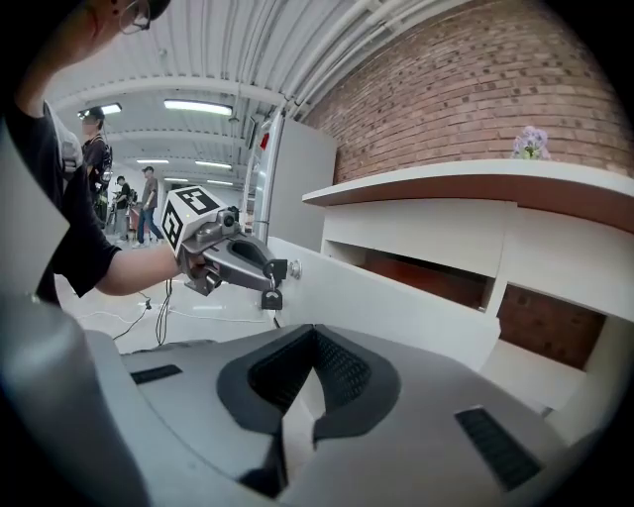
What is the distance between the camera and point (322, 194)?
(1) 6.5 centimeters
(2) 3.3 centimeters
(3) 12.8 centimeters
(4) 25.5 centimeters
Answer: 4
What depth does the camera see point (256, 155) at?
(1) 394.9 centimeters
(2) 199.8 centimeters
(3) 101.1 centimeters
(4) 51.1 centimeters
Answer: 2
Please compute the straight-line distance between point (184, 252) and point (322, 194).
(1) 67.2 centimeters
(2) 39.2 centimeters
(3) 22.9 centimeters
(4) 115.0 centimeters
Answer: 3
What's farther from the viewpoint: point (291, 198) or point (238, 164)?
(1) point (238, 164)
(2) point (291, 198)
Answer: 1
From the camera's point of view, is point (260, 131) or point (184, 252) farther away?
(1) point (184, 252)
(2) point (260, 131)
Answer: 2
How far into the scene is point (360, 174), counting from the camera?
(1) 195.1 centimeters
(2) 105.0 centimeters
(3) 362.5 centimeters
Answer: 2
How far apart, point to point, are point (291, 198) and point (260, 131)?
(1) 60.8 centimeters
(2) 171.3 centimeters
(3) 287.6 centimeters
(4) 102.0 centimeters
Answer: 3
